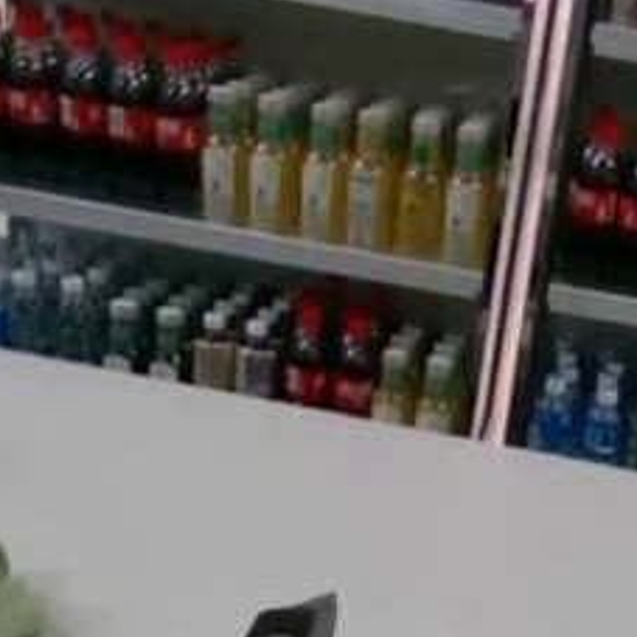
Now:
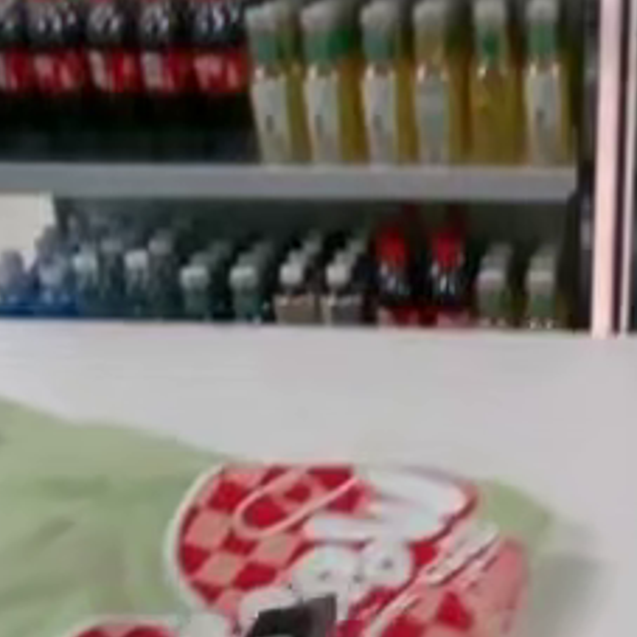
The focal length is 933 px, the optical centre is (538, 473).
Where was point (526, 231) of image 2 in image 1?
[433, 318]
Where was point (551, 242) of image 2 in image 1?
[454, 332]
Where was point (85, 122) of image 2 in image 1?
[47, 155]
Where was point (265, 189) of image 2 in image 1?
[202, 242]
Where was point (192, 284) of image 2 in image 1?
[120, 315]
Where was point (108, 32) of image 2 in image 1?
[82, 80]
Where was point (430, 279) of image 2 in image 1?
[341, 346]
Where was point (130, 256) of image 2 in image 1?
[67, 279]
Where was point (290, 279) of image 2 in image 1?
[213, 325]
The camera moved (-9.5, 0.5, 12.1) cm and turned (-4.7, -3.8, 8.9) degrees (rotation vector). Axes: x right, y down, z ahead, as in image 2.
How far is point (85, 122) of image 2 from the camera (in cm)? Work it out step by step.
In image 1: (47, 155)
Lens distortion: small
Without the rotation = (47, 155) rotated by (4.7, 3.8, -8.9) degrees = (63, 156)
Parallax in y = 156 - 122 = 34 px
Pixels from centre = 156 - 473 = -317 px
Depth = (focal length * move down - pixels from centre * move ahead) / parallax = (933 * 0.5 - (-317) * 12.1) / 34 = (466.5 - (-3835.7)) / 34 = 4302.2 / 34 = 126.5 cm
